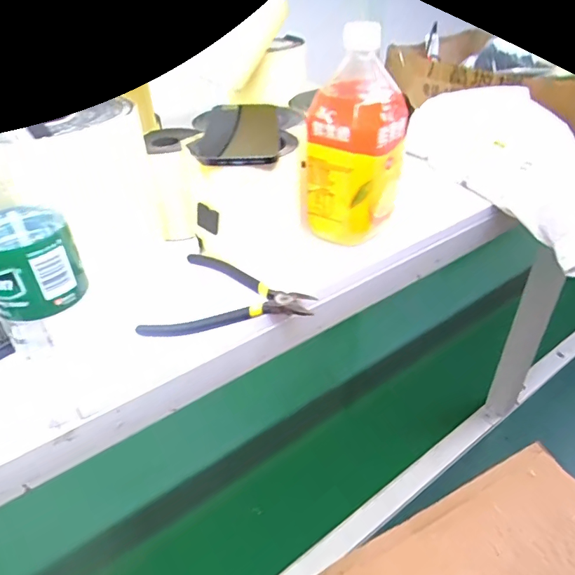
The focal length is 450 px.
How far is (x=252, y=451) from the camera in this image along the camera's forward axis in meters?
1.119

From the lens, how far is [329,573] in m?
0.658

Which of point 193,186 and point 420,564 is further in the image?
point 420,564

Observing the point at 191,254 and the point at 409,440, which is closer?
the point at 191,254

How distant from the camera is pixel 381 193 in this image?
474 mm

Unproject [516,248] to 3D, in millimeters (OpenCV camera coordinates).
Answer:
(303, -51, 600)

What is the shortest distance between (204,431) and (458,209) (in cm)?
82.4

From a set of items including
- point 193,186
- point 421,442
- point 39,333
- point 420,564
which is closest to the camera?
point 39,333

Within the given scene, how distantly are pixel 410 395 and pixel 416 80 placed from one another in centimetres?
64.7

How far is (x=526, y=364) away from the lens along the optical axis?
0.820 meters

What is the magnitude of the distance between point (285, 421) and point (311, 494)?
18.4 centimetres

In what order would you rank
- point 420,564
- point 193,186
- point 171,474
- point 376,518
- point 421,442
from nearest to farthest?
point 193,186 < point 420,564 < point 376,518 < point 421,442 < point 171,474

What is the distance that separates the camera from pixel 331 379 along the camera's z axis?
1.076 metres

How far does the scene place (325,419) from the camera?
3.583 feet

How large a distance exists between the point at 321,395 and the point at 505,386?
16.07 inches

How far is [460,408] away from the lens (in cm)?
95.3

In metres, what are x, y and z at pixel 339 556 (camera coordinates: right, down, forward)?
(0.078, 0.406, 0.686)

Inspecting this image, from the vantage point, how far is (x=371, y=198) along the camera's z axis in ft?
1.485

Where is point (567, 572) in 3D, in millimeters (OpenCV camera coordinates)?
(410, 417, 664)

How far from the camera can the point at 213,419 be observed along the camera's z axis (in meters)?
1.130

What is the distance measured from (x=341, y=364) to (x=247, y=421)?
281 millimetres

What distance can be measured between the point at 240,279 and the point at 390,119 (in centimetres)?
20.7

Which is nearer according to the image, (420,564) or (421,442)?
(420,564)
